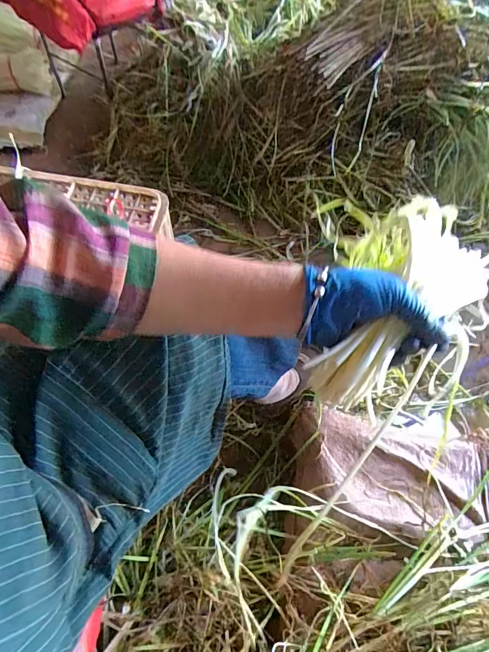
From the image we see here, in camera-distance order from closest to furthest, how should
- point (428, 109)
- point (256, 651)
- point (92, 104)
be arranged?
point (256, 651) → point (428, 109) → point (92, 104)

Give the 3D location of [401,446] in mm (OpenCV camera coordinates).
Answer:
(255, 201, 631)

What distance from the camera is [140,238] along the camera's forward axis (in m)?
0.319

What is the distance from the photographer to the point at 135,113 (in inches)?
44.05

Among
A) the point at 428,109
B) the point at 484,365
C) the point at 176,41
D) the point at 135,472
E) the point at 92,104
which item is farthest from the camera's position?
the point at 92,104

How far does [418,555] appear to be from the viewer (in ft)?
1.727

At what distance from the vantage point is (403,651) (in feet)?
1.513

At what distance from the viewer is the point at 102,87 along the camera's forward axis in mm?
1225

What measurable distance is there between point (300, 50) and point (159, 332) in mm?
771

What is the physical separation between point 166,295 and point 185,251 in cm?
3.7

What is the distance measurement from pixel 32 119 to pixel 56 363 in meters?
1.001

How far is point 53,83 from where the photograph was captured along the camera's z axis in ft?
3.854

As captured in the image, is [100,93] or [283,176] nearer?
[283,176]

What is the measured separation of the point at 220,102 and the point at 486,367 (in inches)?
35.35

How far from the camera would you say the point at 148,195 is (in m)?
0.714

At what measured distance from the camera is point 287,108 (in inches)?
39.43

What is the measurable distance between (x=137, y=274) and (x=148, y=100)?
0.938m

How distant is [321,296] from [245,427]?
0.484 meters

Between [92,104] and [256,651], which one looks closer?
[256,651]

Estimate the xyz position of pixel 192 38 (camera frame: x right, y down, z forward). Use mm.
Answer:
(-124, -675, 1075)

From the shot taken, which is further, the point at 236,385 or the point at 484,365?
the point at 484,365

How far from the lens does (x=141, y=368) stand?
1.323 ft

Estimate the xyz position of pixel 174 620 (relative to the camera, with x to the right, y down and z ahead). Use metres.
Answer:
(-0.102, 0.429, 0.529)
